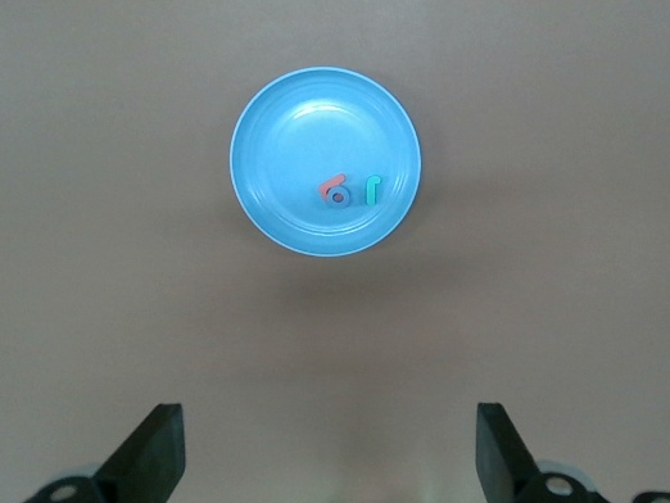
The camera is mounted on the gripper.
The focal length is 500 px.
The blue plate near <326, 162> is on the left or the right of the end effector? Left.
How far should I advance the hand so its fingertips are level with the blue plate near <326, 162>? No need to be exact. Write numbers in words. Thirty-eight centimetres.
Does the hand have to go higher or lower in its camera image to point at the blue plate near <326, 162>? Up.
